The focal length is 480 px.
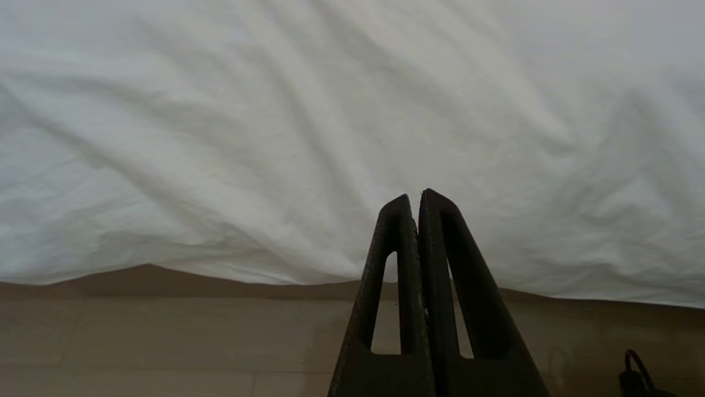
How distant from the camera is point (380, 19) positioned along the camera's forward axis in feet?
1.128

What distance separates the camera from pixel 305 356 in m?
0.782

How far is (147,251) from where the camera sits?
15.92 inches

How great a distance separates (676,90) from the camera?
0.317m

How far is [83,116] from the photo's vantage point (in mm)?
364

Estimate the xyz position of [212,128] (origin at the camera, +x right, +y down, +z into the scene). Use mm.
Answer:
(-101, -51, 360)

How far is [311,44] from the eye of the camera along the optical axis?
0.351m

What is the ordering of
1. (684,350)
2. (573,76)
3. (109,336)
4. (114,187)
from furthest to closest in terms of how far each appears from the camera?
(109,336), (684,350), (114,187), (573,76)

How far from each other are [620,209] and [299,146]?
0.248 m

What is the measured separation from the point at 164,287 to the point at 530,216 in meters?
0.721

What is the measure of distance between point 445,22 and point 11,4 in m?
0.319

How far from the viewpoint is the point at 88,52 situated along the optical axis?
360mm

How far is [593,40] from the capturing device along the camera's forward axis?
0.322 meters

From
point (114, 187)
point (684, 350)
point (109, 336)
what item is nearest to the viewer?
point (114, 187)

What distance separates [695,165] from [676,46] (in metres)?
0.084

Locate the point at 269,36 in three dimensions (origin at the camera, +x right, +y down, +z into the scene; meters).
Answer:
(-0.059, -0.115, 0.353)

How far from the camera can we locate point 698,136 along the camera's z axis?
327mm

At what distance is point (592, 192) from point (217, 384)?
652 mm

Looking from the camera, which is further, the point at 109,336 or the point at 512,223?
the point at 109,336

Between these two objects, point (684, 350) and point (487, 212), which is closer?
point (487, 212)

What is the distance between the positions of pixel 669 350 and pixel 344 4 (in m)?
0.760

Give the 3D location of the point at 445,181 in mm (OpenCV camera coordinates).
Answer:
(68, -12, 345)

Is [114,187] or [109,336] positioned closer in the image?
[114,187]
